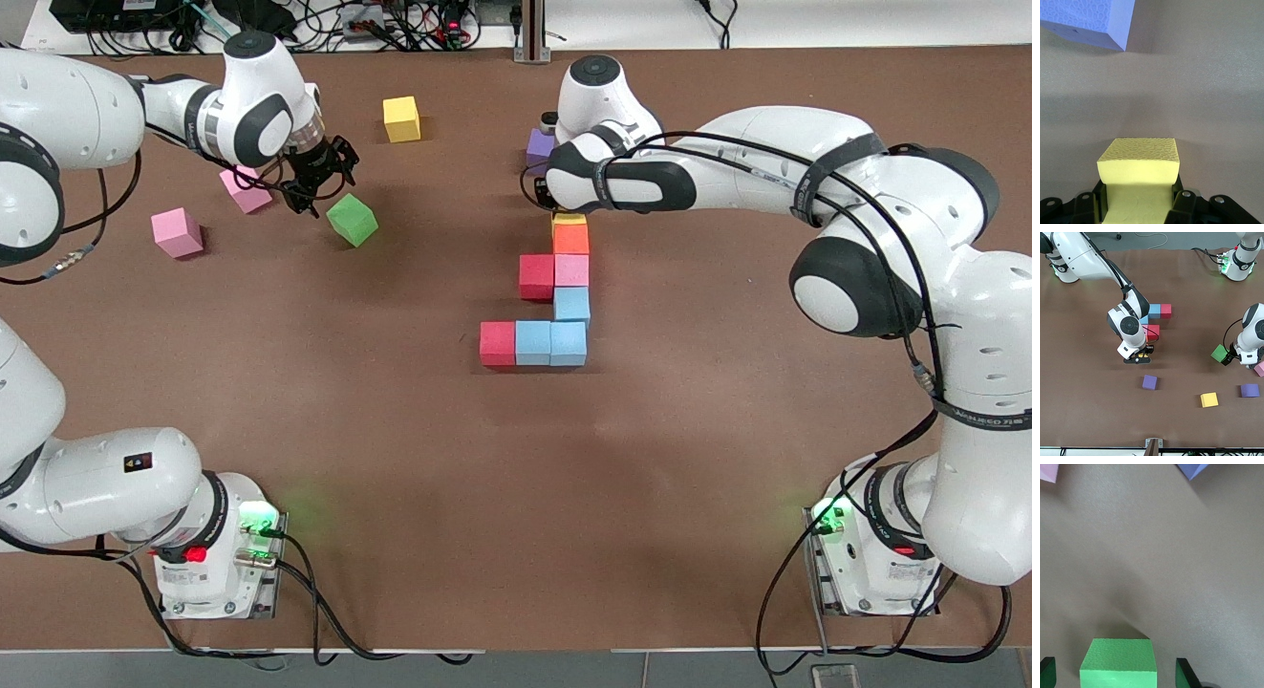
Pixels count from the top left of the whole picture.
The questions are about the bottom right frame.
Work out how the tool tip must move in its own frame to touch the green block @ (1119, 677). right: 0.3 centimeters, down: 0.3 centimeters, back: 0.8 centimeters
